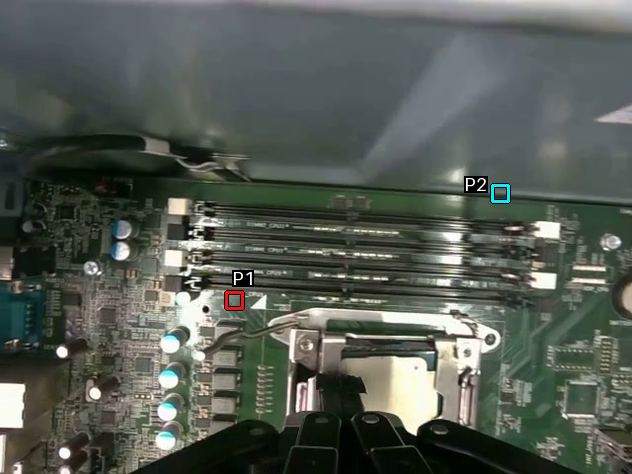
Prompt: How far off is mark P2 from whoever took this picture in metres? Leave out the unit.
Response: 0.166

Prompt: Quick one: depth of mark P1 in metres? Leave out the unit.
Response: 0.173

